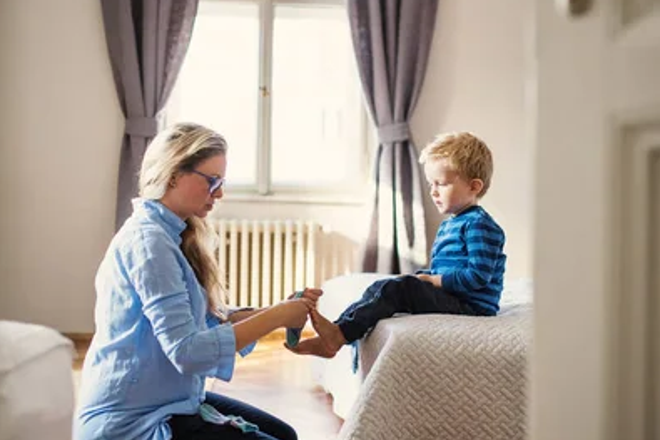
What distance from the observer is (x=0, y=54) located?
445cm

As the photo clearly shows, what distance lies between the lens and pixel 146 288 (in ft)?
6.77

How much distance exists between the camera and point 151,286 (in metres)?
2.06

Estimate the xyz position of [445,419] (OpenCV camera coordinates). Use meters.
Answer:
(0.25, 0.43, 2.11)

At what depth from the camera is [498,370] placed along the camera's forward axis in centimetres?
210

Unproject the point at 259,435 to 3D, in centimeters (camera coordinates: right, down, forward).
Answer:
(-16, 50, 224)

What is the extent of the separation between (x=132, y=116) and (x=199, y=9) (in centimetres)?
69

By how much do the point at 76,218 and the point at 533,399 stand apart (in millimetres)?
4454

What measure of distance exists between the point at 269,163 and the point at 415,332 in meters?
3.19

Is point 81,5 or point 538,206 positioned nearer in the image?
point 538,206

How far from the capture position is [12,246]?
4.85 meters

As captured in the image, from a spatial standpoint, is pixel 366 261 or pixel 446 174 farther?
pixel 366 261

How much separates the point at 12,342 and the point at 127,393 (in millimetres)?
916

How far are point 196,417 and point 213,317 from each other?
0.31 meters

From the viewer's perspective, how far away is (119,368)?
2.11 metres

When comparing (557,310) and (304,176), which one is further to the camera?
(304,176)

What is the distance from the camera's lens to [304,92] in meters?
5.26

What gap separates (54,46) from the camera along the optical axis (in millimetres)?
5078

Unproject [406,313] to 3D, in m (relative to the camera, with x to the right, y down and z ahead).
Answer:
(0.20, 0.24, 2.48)

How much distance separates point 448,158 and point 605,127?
171cm

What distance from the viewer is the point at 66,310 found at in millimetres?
5083

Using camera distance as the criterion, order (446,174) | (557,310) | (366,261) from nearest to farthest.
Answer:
(557,310) < (446,174) < (366,261)

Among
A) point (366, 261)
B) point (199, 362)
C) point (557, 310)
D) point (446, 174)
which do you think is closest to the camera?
point (557, 310)
